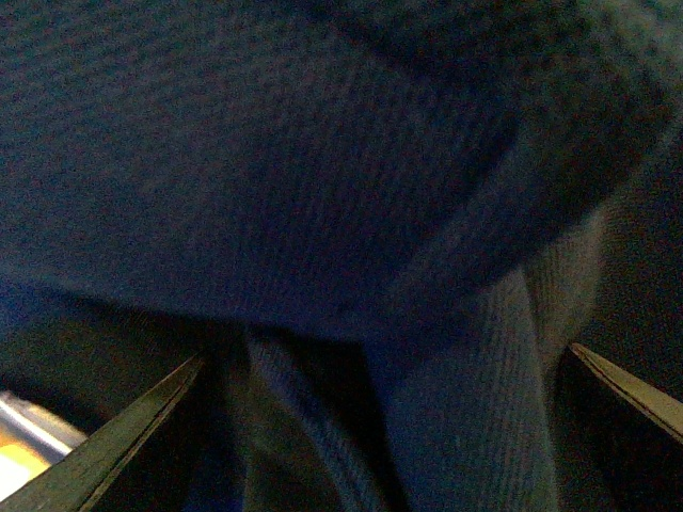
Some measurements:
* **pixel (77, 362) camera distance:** 9.5 centimeters
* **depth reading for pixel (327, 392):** 8.0 centimeters
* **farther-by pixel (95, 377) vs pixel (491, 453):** 3.1 centimeters
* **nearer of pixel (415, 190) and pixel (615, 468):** pixel (415, 190)
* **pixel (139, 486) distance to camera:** 7.4 centimeters
